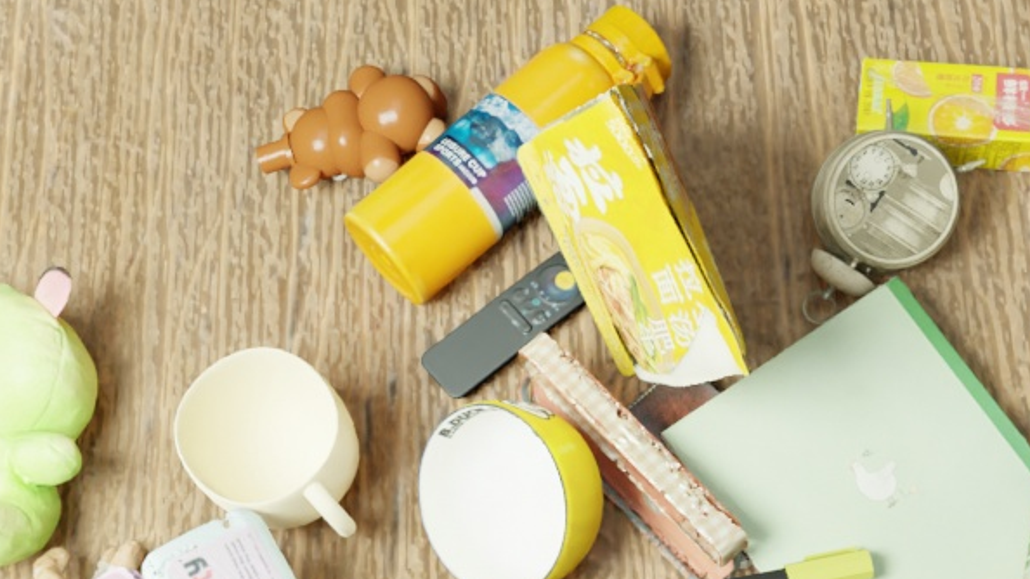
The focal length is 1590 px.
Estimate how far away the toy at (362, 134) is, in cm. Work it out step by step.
Edge pixels: (289, 182), (439, 87)
Actual size ≈ 11.9 cm
Size in pixels = √((439 - 289)² + (182 - 87)²) = 178 px
Distance = focal length × actual size / size in pixels = 1590 × 11.9 / 178 = 106.3 cm
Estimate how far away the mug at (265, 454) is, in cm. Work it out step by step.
Edge pixels: (275, 347), (275, 528)
Actual size ≈ 10.9 cm
Size in pixels = 528 - 347 = 181 px
Distance = focal length × actual size / size in pixels = 1590 × 10.9 / 181 = 95.8 cm
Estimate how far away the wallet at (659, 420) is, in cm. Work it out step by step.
Edge pixels: (643, 389), (750, 564)
Actual size ≈ 12.6 cm
Size in pixels = √((750 - 643)² + (564 - 389)²) = 205 px
Distance = focal length × actual size / size in pixels = 1590 × 12.6 / 205 = 97.7 cm
